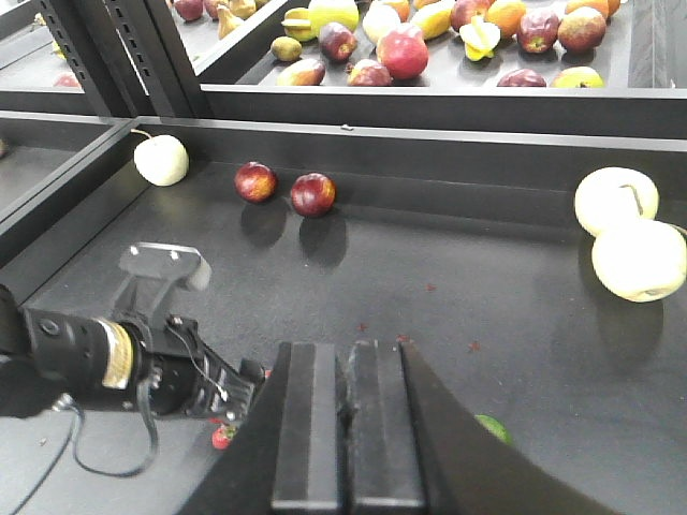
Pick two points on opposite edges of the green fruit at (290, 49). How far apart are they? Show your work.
True size ≈ 6.9 cm
Endpoints: (271, 49), (301, 49)
Apparent size = 301 - 271 = 30 px
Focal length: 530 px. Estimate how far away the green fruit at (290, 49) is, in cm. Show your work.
Depth = focal length · true size / apparent size = 530 · 6.9 / 30 = 121.9 cm
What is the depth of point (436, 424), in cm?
8.4
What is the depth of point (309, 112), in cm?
92.3
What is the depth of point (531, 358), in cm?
52.3
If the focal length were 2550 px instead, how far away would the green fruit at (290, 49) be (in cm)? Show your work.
Depth = focal length · true size / apparent size = 2550 · 6.9 / 30 = 586.5 cm
